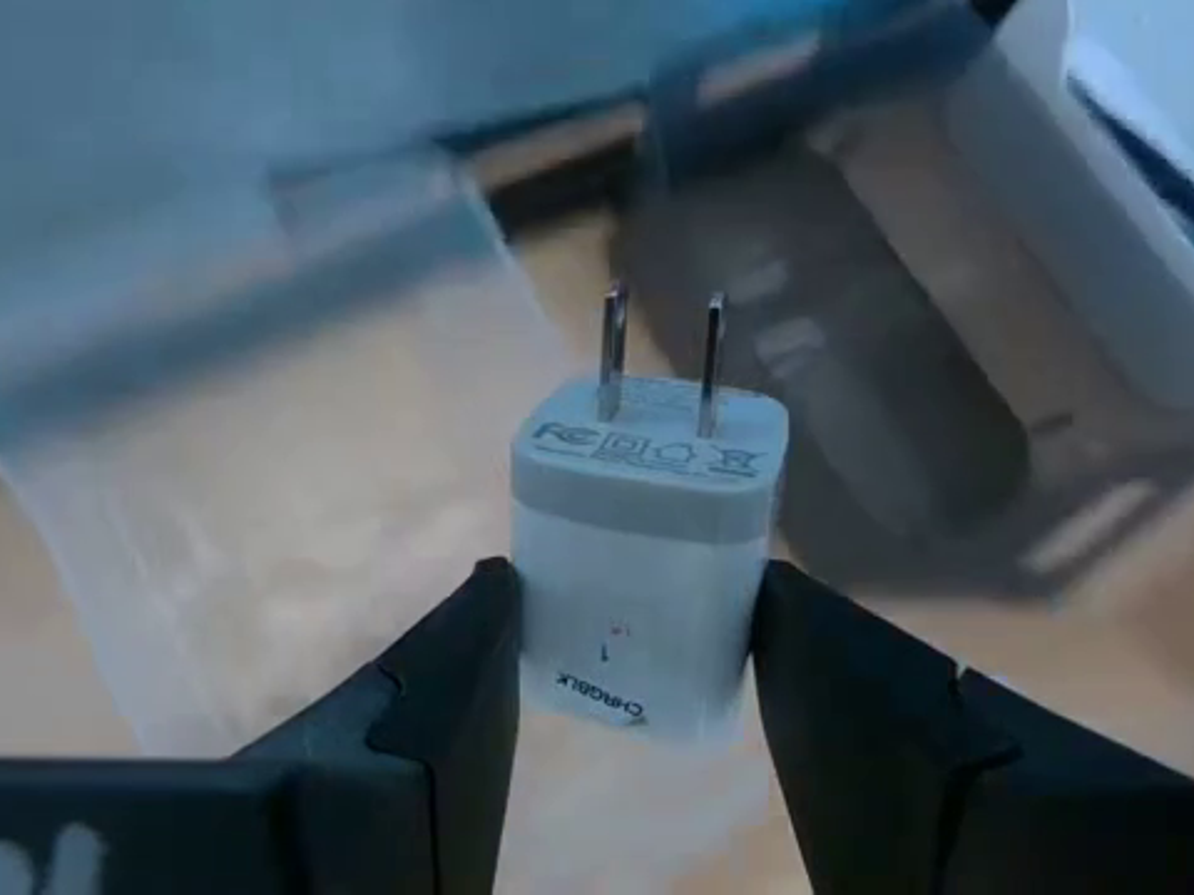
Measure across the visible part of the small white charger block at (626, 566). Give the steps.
True size ≈ 4.6 cm
Opposite edges: (594, 719), (666, 378)
Size in the image = √((666 − 594)² + (719 − 378)²) = 349 px
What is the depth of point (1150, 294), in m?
0.280
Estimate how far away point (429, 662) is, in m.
0.074
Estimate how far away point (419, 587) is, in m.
0.267
